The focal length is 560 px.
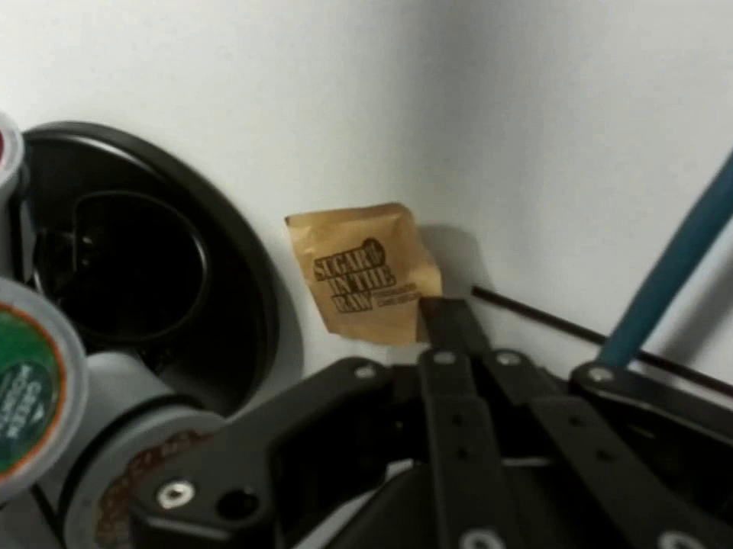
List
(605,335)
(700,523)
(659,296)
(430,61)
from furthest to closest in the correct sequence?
(605,335) → (430,61) → (659,296) → (700,523)

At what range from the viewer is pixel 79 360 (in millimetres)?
122

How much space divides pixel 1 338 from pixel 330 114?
0.112 m

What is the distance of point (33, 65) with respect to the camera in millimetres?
202

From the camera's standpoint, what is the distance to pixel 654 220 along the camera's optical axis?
0.167 metres

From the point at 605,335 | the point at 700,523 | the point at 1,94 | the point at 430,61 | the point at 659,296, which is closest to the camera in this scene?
the point at 700,523

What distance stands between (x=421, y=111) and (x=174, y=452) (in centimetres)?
12.1

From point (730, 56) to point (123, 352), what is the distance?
185mm

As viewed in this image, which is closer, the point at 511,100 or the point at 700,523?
the point at 700,523

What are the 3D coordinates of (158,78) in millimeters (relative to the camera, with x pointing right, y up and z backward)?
(-72, 68, -190)

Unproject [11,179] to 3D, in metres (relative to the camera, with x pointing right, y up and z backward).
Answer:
(-0.091, 0.024, -0.139)

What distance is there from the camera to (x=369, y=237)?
0.535 ft

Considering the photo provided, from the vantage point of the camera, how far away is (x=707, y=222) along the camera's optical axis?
13.1 cm

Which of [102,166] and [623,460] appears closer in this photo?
[623,460]

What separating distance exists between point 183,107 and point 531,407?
0.504ft

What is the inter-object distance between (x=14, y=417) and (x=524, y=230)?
14.6 cm

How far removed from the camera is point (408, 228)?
0.534 feet

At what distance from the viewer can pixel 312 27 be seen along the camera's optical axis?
167mm

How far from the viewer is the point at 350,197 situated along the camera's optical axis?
0.191 metres

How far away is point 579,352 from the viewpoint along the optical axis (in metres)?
0.194

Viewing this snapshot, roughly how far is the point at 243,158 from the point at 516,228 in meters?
0.096

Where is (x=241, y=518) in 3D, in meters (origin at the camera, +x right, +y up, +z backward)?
(-0.020, -0.038, -0.087)

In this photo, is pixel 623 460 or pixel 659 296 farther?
pixel 659 296
